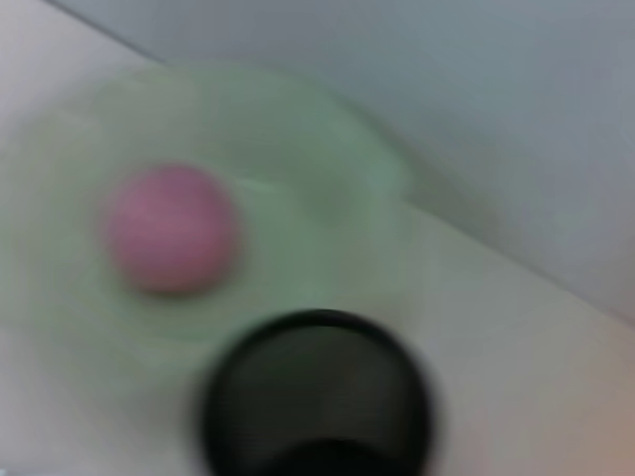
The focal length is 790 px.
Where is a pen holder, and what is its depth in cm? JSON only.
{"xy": [318, 415], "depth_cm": 31.9}
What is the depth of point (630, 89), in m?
0.333
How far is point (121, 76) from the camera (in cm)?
45.3
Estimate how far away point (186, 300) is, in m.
0.414
